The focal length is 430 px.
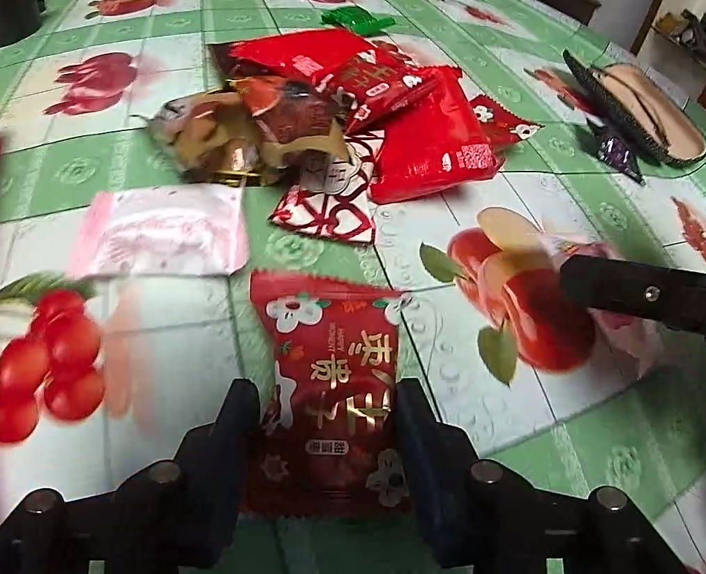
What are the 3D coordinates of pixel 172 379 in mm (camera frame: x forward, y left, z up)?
(128, 58, -30)

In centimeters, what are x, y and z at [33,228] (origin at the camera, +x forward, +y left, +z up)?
(14.9, 13.9, 2.5)

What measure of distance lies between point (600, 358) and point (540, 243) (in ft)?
0.214

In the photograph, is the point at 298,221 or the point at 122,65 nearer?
the point at 298,221

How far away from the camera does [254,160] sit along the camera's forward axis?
177 mm

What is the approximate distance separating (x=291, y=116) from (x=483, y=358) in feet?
0.388

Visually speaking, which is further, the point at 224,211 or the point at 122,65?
the point at 122,65

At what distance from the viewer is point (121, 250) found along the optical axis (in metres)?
0.134

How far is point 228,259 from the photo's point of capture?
0.144 meters

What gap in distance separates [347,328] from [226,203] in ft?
0.254

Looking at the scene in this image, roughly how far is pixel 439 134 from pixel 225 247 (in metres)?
0.112

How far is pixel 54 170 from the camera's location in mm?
170

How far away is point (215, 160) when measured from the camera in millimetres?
166

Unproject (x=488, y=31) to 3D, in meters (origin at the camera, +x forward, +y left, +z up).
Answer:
(0.401, -0.156, 0.282)

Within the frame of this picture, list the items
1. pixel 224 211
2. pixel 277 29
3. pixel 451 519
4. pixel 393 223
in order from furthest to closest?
pixel 277 29 > pixel 393 223 > pixel 224 211 > pixel 451 519

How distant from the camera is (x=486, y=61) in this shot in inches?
13.35

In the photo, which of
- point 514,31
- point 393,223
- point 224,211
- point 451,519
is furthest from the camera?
point 514,31

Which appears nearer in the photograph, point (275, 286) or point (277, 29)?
point (275, 286)

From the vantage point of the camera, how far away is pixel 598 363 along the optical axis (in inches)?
6.48

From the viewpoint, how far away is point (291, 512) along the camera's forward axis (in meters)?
0.108

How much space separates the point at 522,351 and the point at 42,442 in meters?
0.176

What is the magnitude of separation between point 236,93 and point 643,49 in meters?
1.448

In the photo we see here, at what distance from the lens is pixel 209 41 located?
0.271 m
